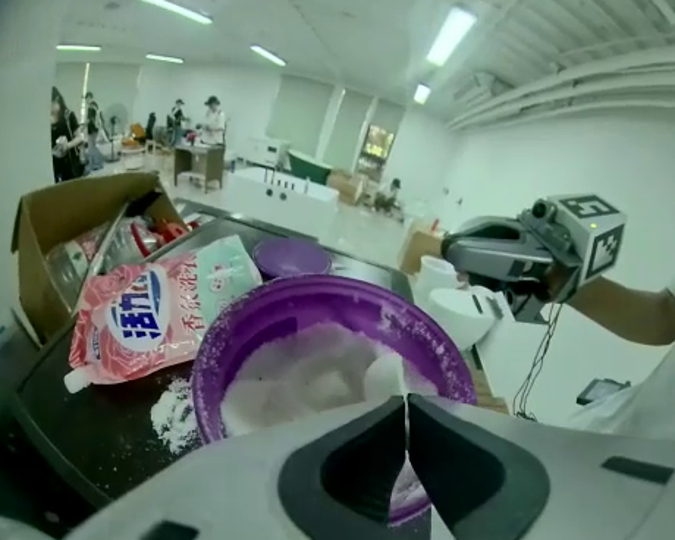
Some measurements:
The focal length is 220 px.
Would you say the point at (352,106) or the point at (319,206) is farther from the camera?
point at (352,106)
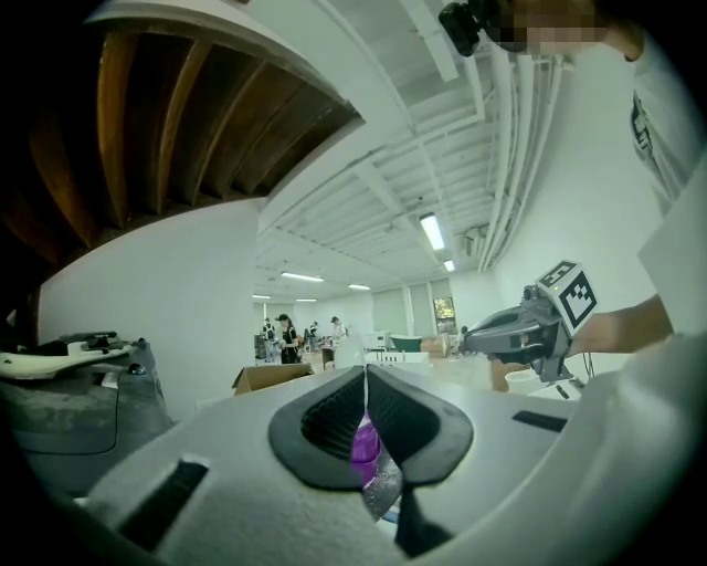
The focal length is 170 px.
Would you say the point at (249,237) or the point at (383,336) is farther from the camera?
point at (383,336)
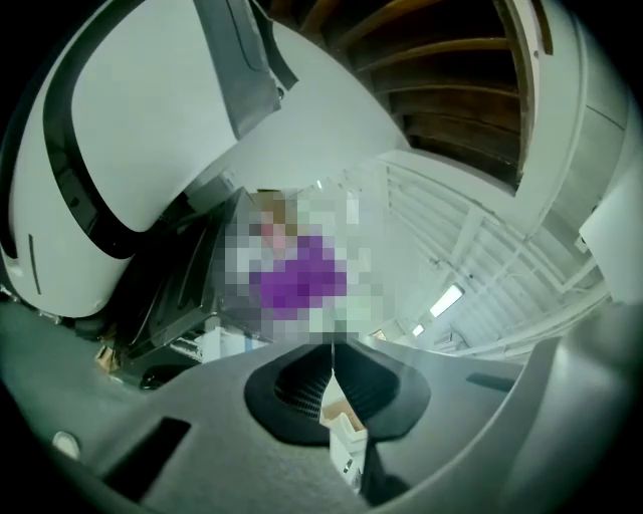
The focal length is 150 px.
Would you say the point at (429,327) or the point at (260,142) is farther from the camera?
point at (429,327)
